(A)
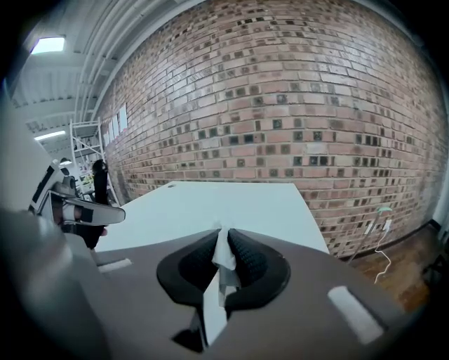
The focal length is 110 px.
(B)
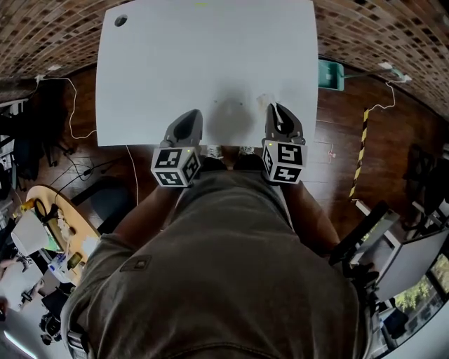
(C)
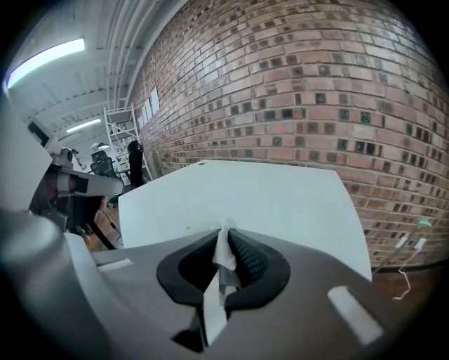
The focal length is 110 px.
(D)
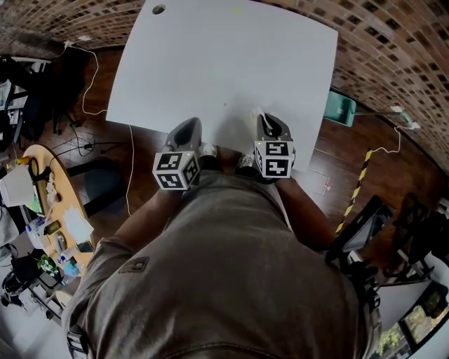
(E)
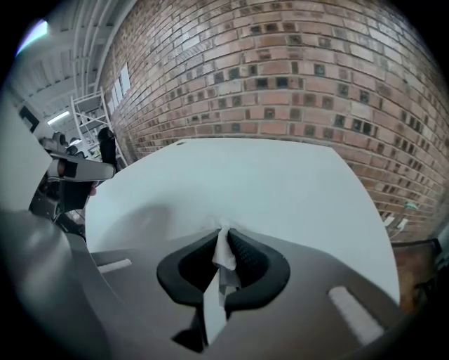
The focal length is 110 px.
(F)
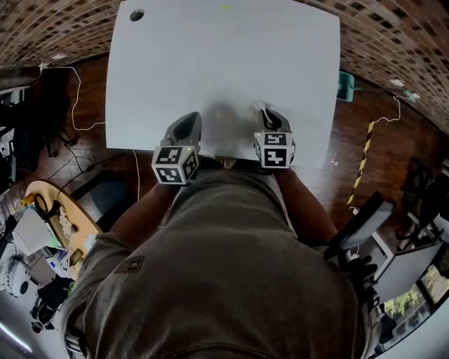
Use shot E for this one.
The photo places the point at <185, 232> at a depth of one hundred thirty-one millimetres.
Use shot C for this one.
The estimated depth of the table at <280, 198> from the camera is two hundred fifty-four millimetres.
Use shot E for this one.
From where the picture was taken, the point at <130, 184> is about two hundred forty-nine millimetres away.
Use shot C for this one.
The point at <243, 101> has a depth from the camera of four hundred sixty-one millimetres.
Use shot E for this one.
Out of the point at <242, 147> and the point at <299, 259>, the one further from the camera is the point at <242, 147>.
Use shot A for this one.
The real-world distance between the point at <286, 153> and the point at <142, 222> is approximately six hundred sixty-two millimetres.
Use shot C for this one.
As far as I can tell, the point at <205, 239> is seventy-eight millimetres from the camera.
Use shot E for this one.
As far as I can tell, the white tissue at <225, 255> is ninety-two millimetres from the camera.
